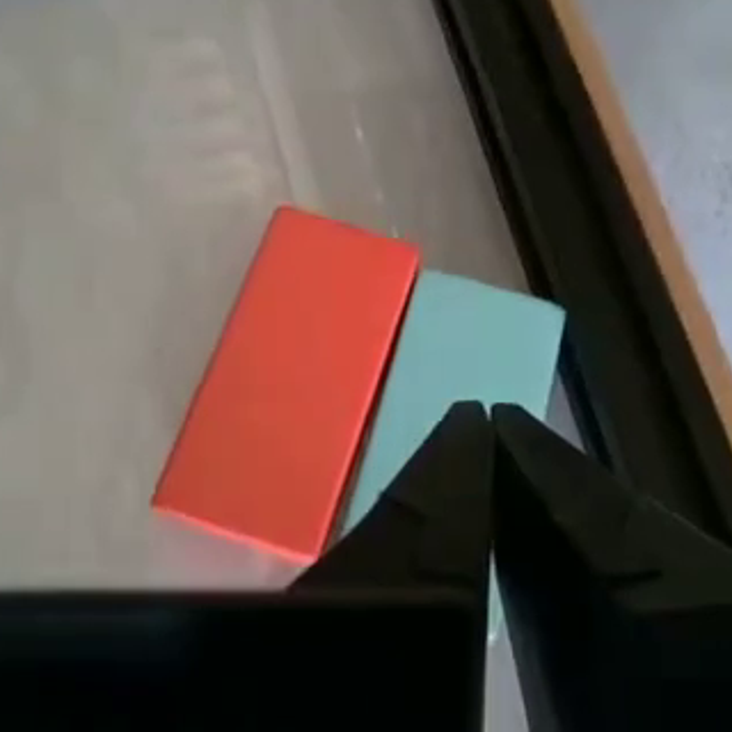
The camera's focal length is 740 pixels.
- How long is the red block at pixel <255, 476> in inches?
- 2.3 inches
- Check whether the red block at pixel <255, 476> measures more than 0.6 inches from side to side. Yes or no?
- Yes
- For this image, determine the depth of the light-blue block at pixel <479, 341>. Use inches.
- 5.3 inches
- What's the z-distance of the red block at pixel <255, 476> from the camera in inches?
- 4.9 inches
